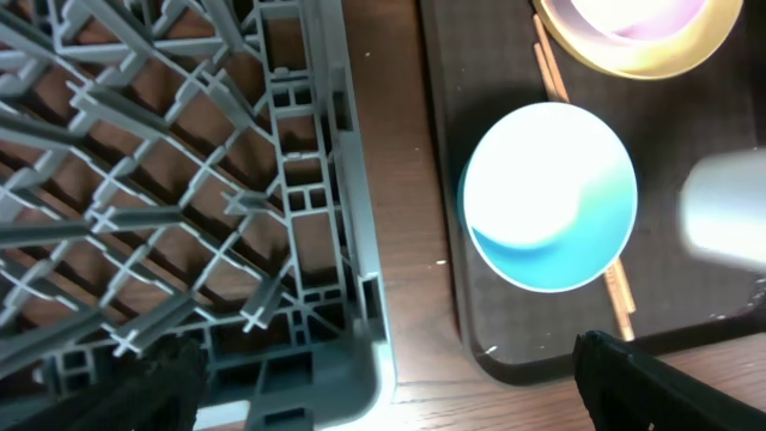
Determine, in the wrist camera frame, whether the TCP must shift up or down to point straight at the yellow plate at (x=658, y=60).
Should be up.
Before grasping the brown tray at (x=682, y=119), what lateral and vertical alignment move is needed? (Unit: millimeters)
I'd say 243 millimeters right and 6 millimeters up.
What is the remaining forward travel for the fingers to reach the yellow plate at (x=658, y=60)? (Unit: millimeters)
About 251 millimeters.
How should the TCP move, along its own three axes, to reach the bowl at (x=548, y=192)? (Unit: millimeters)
It's 122 millimeters right, 39 millimeters down and 198 millimeters forward.
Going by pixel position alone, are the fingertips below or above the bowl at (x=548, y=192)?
In the photo, the fingertips are below the bowl at (x=548, y=192).
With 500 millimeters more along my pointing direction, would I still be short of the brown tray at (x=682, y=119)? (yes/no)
no
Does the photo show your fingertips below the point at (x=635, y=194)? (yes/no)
Yes.
